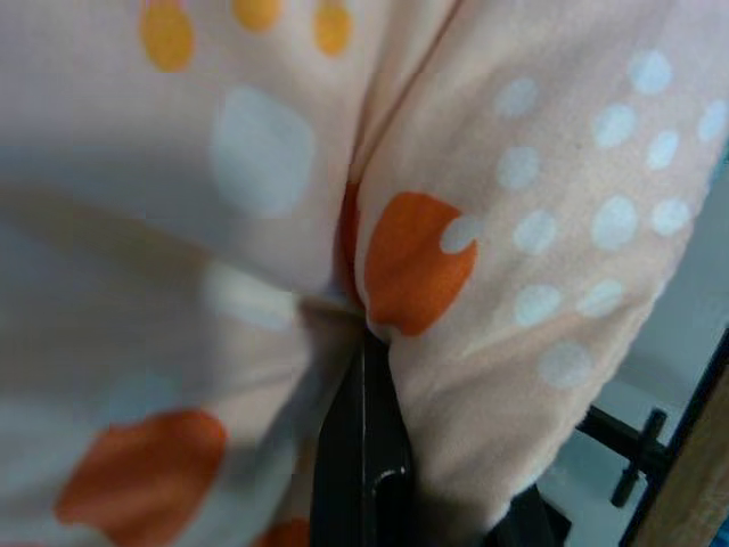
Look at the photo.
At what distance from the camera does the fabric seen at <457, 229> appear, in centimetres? The fabric seen at <457, 229> is at a depth of 6.9 cm.
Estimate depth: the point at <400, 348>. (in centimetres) Seen from the camera, the point at <400, 348> lies at a depth of 7.5 cm.
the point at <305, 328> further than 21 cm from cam No.
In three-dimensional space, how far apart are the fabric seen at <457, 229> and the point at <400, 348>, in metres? As the crow flies, the fabric seen at <457, 229> to the point at <400, 348> is 0.021 m.
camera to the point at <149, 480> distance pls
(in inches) The distance from the camera to the point at <149, 480> is 3.1 in.
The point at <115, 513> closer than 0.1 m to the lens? Yes.
